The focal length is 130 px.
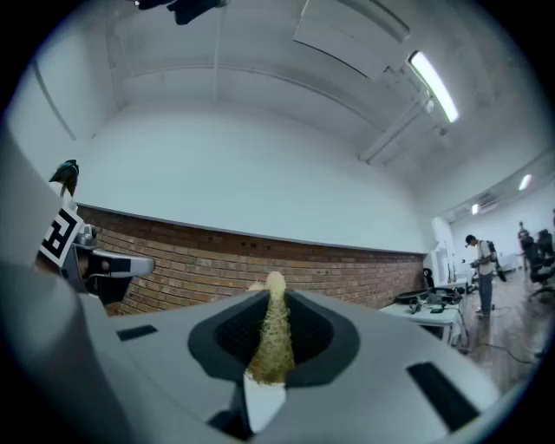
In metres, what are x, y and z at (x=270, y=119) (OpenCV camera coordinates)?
(-0.089, -1.279, 1.346)

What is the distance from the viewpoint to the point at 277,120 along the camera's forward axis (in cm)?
136.8

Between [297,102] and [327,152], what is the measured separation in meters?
0.754

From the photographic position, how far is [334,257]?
1155mm

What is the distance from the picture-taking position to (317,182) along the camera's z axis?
120.2cm

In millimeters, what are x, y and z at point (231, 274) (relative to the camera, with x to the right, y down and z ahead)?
(-324, 352, 858)

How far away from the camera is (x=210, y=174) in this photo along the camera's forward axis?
90.2 centimetres

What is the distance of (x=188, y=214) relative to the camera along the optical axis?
767 mm

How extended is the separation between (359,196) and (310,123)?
3.999 ft

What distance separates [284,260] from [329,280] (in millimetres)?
468

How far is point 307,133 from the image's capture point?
1.453m

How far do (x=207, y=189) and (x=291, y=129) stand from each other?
1236 mm

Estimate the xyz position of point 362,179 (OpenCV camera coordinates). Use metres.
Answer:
(1.119, -0.598, 1.511)

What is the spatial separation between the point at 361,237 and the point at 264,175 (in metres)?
1.067

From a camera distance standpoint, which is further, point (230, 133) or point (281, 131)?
point (281, 131)

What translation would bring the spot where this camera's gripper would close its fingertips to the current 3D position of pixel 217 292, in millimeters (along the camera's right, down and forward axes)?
(-408, 413, 681)

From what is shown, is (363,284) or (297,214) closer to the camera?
(297,214)

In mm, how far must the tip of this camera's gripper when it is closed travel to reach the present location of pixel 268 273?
890

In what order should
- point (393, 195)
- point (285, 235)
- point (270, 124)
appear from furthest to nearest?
point (393, 195)
point (270, 124)
point (285, 235)

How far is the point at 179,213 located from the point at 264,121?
1.338 m

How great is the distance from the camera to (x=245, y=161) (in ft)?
3.386

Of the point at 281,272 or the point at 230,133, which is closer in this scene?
the point at 281,272

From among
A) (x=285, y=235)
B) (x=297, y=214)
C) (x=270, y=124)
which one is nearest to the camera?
(x=285, y=235)

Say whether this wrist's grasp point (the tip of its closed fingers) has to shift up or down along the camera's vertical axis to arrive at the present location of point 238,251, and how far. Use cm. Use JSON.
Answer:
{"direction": "down", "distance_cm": 14.3}

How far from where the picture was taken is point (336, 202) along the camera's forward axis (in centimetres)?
119.3

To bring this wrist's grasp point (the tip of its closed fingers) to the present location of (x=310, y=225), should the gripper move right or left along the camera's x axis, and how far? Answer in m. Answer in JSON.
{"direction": "right", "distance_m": 0.265}

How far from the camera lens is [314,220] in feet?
3.421
